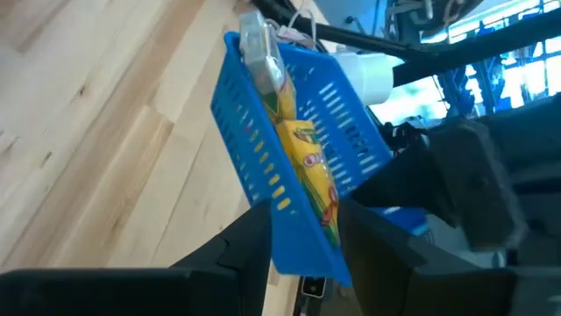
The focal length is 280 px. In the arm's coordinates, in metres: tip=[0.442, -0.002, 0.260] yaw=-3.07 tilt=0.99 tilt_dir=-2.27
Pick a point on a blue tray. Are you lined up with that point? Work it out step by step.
Blue tray: at (300, 214)
Where the gripper would land if lowered vertically: (100, 232)
Error right in the image ≈ 0.027 m
Error up in the image ≈ 0.002 m
Image right, in the arm's axes = (cos(yaw), sin(yaw)) = (cos(-3.07), sin(-3.07)) = (-0.997, -0.072)
Image up, in the arm's axes = (-sin(yaw), cos(yaw)) = (0.072, -0.997)
Move = error right × image right + error up × image up = 0.027 × (-0.997, -0.072) + 0.002 × (0.072, -0.997) = (-0.027, -0.004) m
New position = tip + move = (0.442, -0.002) + (-0.027, -0.004) = (0.415, -0.006) m
Length of the move = √((-0.027)² + (-0.004)²) = 0.027 m
Lined up (within 0.02 m)? 0.027 ≥ 0.02, so no
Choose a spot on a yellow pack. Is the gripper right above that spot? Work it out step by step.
Yellow pack: at (308, 171)
Where the gripper would land if lowered vertically: (100, 232)
Error right in the image ≈ 0.051 m
Error up in the image ≈ 0.032 m
Image right, in the arm's axes = (cos(yaw), sin(yaw)) = (cos(-3.07), sin(-3.07)) = (-0.997, -0.072)
Image up, in the arm's axes = (-sin(yaw), cos(yaw)) = (0.072, -0.997)
Move = error right × image right + error up × image up = 0.051 × (-0.997, -0.072) + 0.032 × (0.072, -0.997) = (-0.049, -0.036) m
New position = tip + move = (0.442, -0.002) + (-0.049, -0.036) = (0.393, -0.038) m
Length of the move = √((-0.049)² + (-0.036)²) = 0.061 m
Lined up (within 0.02 m)? 0.061 ≥ 0.02, so no
